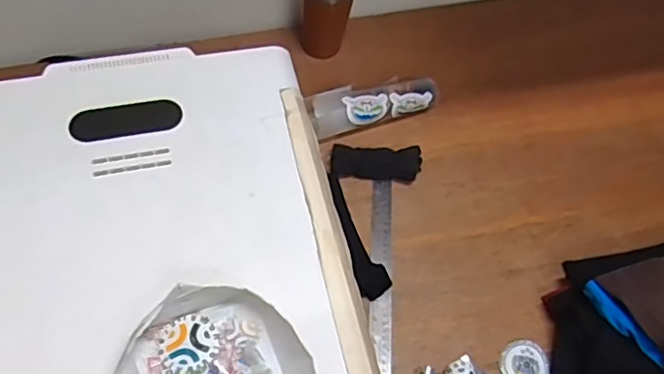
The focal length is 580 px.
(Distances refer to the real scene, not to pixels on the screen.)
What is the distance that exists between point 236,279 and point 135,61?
0.303 m

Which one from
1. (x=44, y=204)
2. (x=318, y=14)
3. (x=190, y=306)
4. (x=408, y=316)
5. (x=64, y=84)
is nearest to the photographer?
(x=190, y=306)

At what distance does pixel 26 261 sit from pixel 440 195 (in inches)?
21.34

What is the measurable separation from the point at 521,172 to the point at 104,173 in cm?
58.3

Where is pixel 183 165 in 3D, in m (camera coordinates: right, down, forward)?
(-0.161, -0.023, 0.620)

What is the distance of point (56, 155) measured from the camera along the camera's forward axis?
1.988 ft

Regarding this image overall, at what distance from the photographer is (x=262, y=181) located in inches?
24.54

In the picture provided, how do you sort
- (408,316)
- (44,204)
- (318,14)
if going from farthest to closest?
(318,14) > (408,316) > (44,204)

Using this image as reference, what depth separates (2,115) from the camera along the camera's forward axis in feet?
2.026

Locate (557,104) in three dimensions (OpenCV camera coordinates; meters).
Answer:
(0.354, -0.129, 0.953)

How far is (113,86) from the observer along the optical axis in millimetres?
660

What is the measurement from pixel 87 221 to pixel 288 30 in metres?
0.501

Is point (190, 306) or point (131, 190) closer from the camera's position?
point (190, 306)

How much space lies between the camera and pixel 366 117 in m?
0.840

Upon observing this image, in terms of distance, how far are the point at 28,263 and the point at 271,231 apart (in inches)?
9.40

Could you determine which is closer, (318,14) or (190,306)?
(190,306)

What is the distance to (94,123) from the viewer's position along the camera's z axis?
2.078 ft

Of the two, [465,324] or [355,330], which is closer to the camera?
[355,330]

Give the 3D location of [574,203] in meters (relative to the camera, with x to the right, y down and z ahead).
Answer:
(0.340, 0.025, 0.848)

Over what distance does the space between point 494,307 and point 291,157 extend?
34.2 centimetres

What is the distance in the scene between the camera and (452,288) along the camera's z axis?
0.777m

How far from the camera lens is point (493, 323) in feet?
2.483

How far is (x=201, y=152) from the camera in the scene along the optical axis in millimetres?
630
